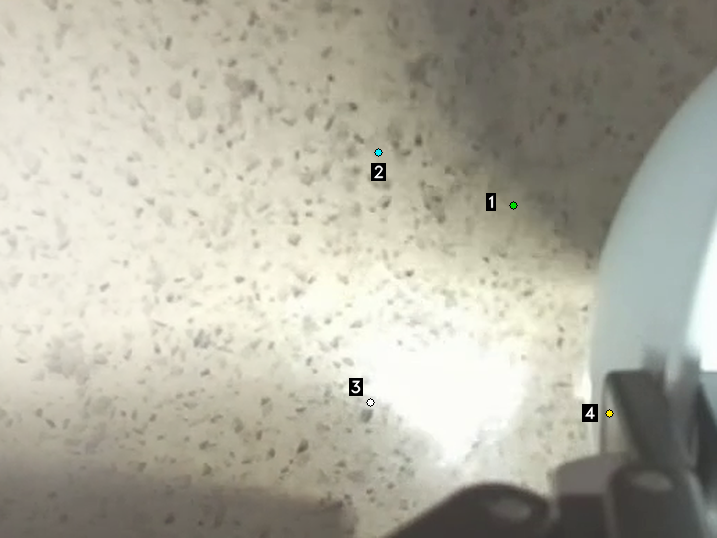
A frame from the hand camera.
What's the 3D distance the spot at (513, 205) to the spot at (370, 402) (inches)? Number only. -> 2.9
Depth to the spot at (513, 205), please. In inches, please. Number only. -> 12.0
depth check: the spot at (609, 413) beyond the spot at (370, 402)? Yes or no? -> no
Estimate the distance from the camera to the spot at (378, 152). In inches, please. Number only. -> 11.4
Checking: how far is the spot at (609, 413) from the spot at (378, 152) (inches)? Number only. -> 5.7
